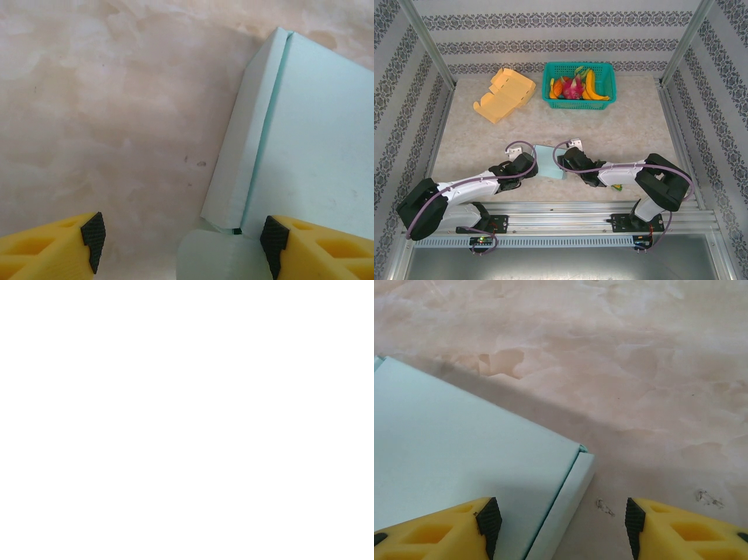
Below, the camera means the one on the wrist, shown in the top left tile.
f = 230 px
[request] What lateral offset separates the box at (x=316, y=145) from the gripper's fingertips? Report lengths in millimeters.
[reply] 63 millimeters right
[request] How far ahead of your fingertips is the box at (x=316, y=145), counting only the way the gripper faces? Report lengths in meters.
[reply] 0.029 meters
